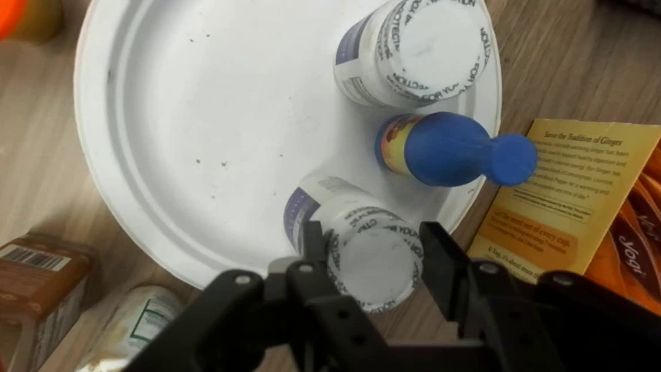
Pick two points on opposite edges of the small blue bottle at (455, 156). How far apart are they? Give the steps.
Real span ≈ 3.0 cm
Edge pixels: (455, 114), (455, 186)
Apparent span = 186 - 114 = 72 px
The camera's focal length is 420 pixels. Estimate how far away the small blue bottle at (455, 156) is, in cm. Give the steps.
Depth = focal length * real span / apparent span = 420 * 3.0 / 72 = 17.5 cm
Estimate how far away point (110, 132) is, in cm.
20.4
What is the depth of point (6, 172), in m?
0.223
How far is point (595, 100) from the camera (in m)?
0.253
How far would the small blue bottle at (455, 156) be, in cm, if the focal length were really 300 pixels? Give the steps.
Depth = focal length * real span / apparent span = 300 * 3.0 / 72 = 12.5 cm
